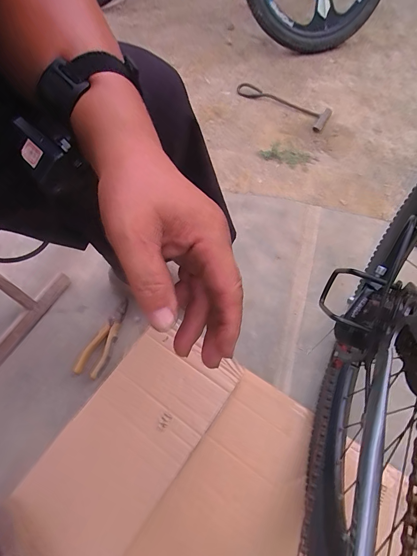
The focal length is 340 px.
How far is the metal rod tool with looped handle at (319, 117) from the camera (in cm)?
106.3
